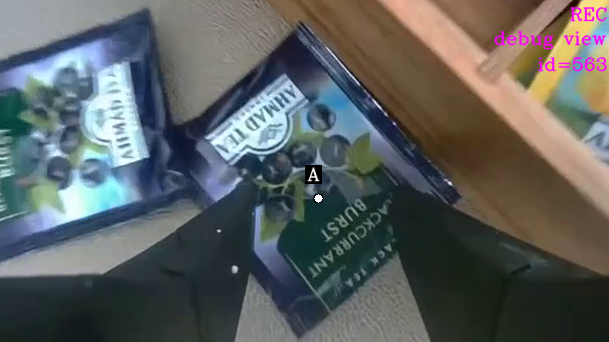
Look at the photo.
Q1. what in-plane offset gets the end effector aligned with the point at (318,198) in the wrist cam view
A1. Left by 0.3 cm, then up by 0.0 cm.

